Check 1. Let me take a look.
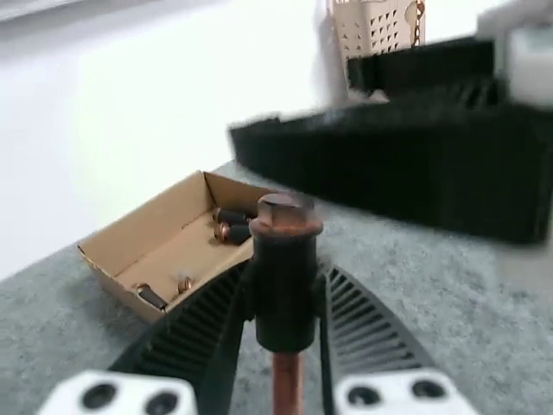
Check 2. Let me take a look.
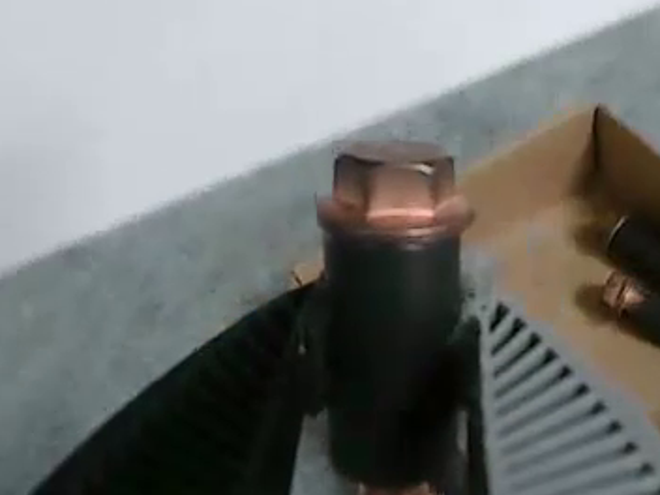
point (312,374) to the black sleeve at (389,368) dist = 1 centimetre
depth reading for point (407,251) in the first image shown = 34 centimetres
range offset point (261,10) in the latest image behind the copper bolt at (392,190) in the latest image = 27 centimetres
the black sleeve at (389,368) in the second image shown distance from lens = 12 centimetres
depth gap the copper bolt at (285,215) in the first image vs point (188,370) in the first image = 3 centimetres
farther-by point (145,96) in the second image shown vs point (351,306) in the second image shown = 28 centimetres
